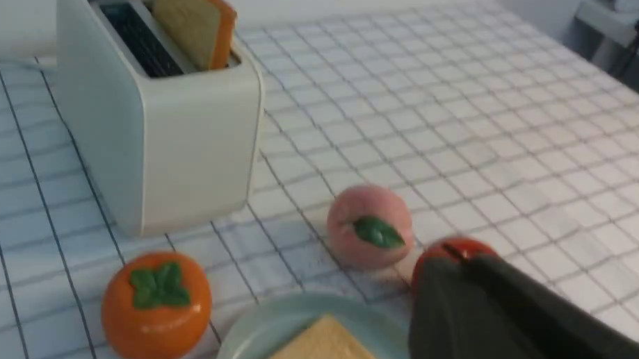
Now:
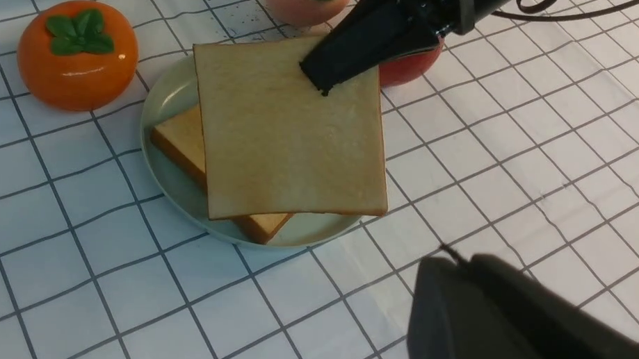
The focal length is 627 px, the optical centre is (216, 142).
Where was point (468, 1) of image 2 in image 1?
moved
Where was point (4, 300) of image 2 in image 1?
out of view
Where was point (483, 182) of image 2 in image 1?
out of view
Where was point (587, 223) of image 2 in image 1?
out of view
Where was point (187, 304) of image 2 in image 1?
out of view
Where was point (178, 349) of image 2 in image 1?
out of view
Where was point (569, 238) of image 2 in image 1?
out of view
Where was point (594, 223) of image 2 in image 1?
out of view
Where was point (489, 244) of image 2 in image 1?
out of view
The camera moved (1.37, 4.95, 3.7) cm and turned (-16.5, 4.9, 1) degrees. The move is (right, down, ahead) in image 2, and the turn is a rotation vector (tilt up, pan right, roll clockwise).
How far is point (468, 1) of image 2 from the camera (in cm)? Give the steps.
Match in image 1: it moved, so can't triangulate
Depth ≈ 33.7 cm
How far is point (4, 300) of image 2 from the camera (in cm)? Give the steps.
Match in image 1: out of view, so can't triangulate
Depth ≈ 38.1 cm
